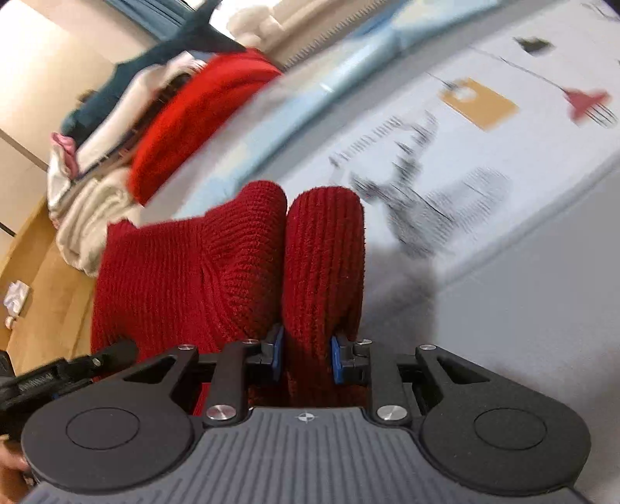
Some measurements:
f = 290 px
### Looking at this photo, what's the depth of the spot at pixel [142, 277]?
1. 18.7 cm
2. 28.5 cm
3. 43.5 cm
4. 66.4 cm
1.

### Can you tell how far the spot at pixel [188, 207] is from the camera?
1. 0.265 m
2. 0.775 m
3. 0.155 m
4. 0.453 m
2.

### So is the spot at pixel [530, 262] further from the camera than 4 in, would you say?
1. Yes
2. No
1.

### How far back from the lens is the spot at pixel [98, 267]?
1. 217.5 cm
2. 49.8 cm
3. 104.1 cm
3.

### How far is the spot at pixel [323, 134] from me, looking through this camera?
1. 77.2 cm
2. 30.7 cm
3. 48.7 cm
3.

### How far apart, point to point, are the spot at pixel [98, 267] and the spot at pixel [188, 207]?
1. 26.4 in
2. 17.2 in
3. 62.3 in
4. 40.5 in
1.

